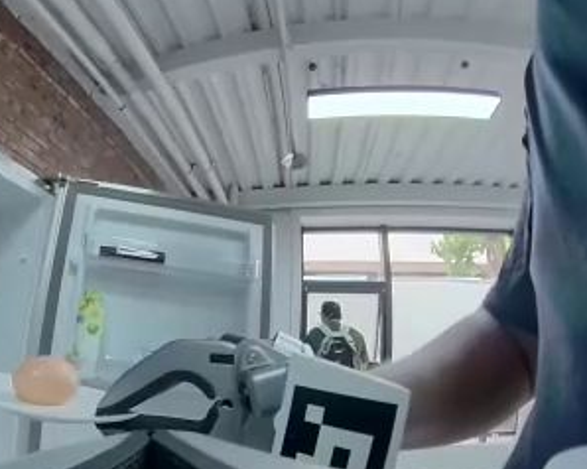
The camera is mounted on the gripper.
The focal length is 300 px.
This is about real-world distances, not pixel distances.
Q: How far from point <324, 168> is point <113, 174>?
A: 212 cm
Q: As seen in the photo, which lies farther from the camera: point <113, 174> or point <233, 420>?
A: Point <113, 174>
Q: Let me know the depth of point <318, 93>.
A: 177 cm
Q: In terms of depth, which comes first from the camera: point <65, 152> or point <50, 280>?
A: Point <50, 280>
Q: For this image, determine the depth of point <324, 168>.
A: 325 cm
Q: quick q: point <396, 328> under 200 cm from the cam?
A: No
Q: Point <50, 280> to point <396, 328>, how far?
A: 358 cm
